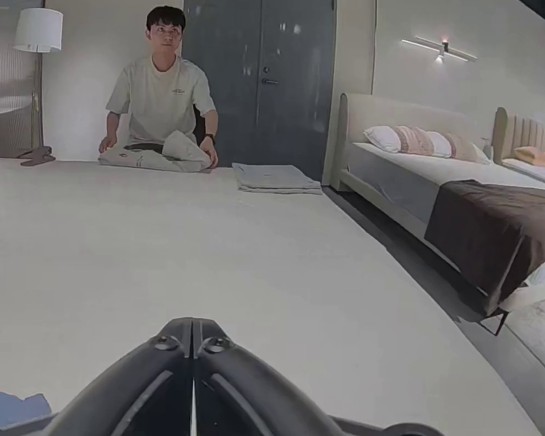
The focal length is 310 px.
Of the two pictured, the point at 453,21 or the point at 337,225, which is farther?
the point at 453,21

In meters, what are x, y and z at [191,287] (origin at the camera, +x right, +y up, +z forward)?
(-0.131, -0.117, 0.505)

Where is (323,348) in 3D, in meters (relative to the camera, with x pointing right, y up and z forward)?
(0.077, -0.182, 0.421)

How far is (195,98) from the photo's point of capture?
1.472 meters

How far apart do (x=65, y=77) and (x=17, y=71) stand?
0.477m

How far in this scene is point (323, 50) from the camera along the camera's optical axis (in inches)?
105.20

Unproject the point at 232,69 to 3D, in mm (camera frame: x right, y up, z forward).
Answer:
(-314, 1316, 2551)

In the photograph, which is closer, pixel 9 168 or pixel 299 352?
pixel 299 352

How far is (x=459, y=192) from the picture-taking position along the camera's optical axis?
1507mm

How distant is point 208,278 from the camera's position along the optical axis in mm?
536

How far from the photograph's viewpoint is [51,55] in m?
2.047

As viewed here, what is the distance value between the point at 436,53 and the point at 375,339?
11.572ft

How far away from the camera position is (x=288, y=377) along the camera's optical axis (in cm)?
36.5

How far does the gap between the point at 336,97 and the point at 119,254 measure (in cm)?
277.7

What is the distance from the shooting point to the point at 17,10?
152.1cm

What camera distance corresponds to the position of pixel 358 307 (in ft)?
1.704

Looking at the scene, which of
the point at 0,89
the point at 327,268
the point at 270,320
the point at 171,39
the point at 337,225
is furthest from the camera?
the point at 0,89

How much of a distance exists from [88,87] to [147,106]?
1433 mm

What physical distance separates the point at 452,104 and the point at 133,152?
11.359 ft

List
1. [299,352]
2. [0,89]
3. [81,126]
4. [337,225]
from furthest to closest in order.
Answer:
[81,126]
[0,89]
[337,225]
[299,352]

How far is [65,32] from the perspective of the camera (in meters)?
2.016

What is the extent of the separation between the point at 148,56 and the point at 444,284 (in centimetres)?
200.5

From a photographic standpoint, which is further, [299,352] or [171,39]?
[171,39]
